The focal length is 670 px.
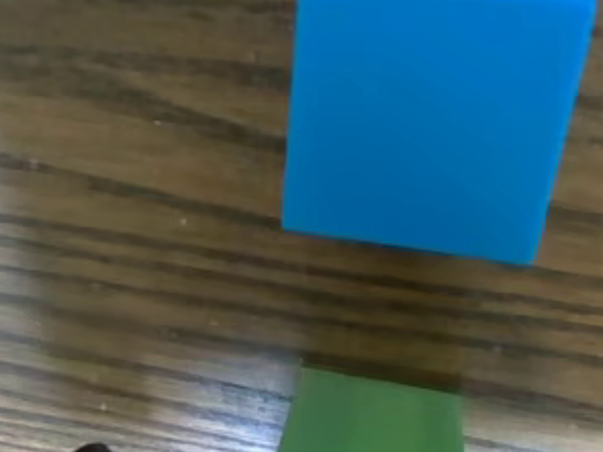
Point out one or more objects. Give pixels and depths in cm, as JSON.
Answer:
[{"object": "blue cube", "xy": [440, 105], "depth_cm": 6.7}]

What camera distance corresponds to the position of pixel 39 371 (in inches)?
4.45

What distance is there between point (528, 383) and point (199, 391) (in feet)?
0.17

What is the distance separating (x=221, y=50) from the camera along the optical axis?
0.294 feet

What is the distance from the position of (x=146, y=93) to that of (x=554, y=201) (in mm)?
57

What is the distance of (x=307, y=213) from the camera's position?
74 mm

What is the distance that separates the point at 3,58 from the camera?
0.318 feet

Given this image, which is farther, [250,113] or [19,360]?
[19,360]

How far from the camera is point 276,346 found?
10.4 cm

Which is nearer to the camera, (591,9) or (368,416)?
(591,9)

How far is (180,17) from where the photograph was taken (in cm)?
8.9

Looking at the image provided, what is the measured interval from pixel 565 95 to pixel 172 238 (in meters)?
0.06

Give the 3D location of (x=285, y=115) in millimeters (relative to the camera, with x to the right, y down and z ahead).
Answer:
(-2, -15, 91)

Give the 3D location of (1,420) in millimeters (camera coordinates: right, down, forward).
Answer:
(-51, 33, 118)

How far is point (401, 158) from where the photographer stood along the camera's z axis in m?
0.07

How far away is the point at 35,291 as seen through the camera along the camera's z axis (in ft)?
0.35

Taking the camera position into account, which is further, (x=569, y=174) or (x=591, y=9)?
(x=569, y=174)

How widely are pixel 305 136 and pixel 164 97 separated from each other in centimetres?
3.1
